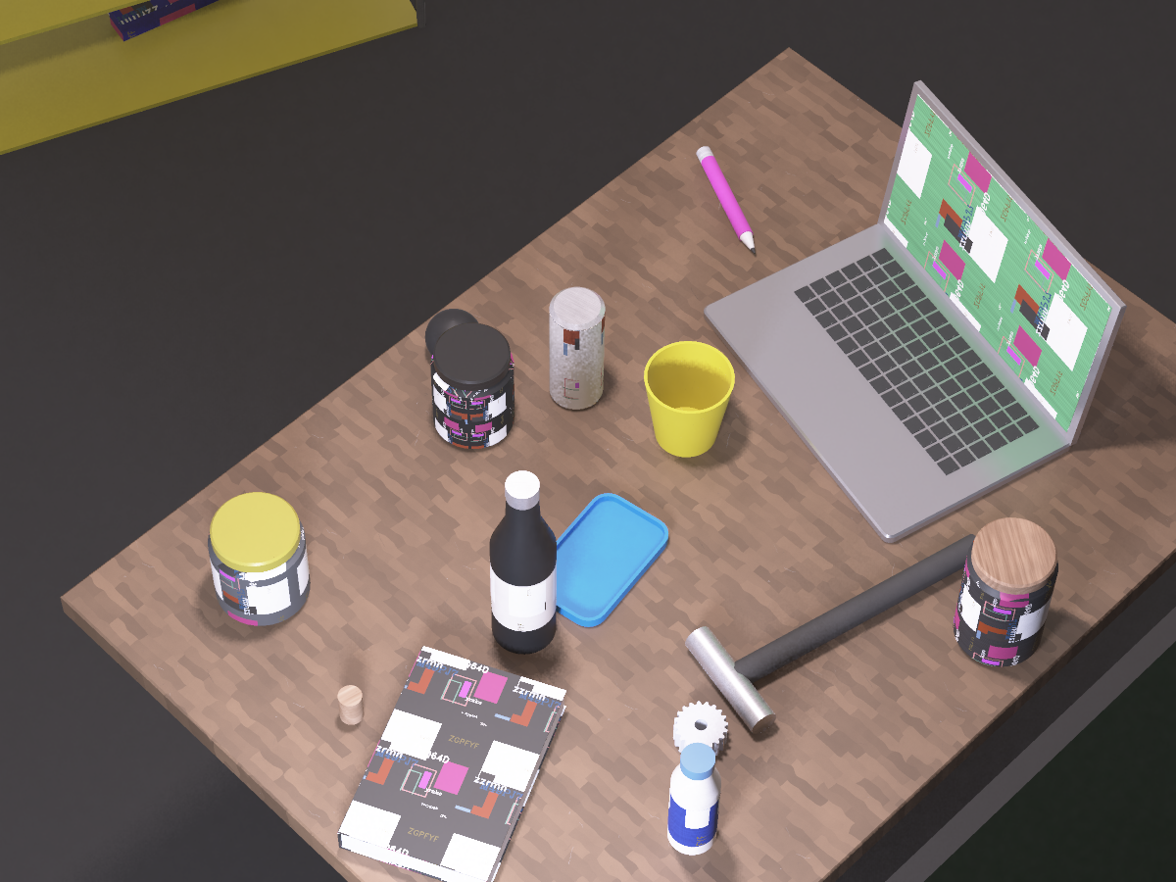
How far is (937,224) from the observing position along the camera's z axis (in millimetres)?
2948

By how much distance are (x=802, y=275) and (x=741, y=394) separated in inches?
6.13

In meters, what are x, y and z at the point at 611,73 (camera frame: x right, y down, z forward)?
(0.032, -0.509, 4.128)

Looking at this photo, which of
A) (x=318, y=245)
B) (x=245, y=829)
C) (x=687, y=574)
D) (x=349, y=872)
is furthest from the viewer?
(x=318, y=245)

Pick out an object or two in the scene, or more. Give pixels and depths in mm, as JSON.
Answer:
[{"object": "bottle", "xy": [523, 570], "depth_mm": 2638}, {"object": "cylinder", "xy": [351, 705], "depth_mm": 2679}]

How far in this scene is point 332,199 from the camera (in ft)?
13.087

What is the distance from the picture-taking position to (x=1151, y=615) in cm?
361.7

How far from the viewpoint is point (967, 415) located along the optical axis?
290.2cm

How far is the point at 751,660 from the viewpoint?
272.1 cm

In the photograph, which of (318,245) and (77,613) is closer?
(77,613)

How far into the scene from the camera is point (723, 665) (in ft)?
8.909

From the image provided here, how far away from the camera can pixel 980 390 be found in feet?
9.579

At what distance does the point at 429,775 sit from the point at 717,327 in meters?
0.587

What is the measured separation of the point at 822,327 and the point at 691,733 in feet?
1.617

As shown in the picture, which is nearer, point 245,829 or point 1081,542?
point 1081,542

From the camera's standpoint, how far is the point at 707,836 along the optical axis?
261.1 centimetres

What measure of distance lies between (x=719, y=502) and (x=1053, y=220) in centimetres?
128.3

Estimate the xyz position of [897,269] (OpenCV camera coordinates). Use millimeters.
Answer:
(313, -174, 3008)
